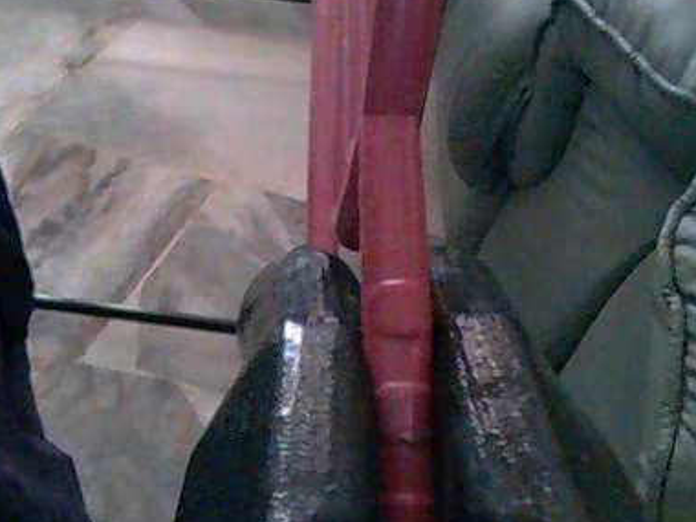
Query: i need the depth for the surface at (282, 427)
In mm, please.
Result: 61 mm
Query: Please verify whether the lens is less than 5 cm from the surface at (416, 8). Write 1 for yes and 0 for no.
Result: 0
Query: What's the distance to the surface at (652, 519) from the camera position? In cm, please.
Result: 30.4 cm
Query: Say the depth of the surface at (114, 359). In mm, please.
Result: 830 mm
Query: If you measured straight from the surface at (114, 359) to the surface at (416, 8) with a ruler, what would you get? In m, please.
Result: 0.817 m
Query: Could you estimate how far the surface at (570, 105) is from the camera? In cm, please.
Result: 51.8 cm
